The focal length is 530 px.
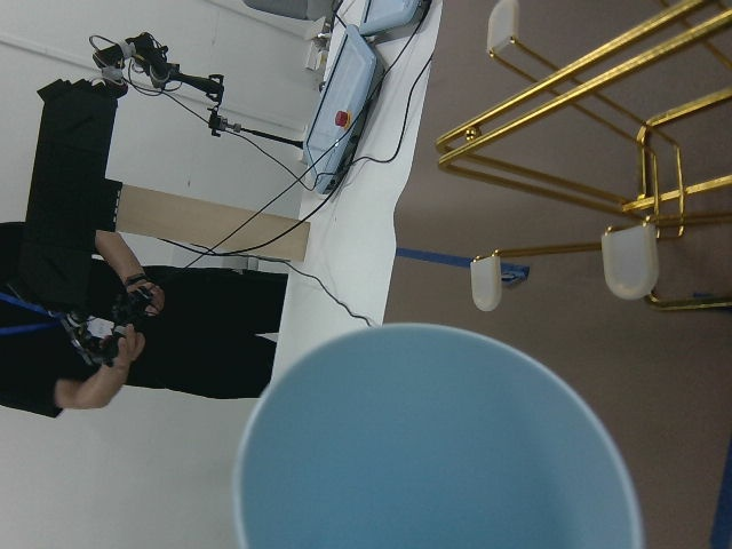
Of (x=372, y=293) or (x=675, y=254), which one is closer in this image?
(x=675, y=254)

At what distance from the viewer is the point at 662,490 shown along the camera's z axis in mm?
311

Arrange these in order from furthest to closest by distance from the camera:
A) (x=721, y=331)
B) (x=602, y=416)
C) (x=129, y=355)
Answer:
1. (x=129, y=355)
2. (x=602, y=416)
3. (x=721, y=331)

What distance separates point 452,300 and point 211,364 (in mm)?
1195

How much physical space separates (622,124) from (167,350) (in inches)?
54.66

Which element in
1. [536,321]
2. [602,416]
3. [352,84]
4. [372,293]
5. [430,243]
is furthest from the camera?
[352,84]

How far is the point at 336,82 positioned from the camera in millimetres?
1098

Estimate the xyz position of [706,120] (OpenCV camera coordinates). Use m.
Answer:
(0.206, -0.095, 0.320)

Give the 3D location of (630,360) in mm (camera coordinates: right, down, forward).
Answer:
(169, 54, 340)

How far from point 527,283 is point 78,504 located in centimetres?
242.7

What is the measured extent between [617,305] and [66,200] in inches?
38.74

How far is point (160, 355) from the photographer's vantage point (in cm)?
149.7

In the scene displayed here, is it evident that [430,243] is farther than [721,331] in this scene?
Yes

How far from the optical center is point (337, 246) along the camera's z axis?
1.044 m

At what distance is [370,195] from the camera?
94.9 centimetres

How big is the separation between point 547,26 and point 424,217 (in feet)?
0.709

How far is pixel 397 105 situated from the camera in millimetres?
905

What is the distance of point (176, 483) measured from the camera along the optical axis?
7.875 ft

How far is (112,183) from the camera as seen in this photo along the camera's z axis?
1.024m

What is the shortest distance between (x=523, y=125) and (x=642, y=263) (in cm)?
7.5

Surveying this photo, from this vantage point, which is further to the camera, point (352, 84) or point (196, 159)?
point (196, 159)

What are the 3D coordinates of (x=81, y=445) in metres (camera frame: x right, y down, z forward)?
(-1.185, 0.704, 2.208)

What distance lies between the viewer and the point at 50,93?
95.8 centimetres
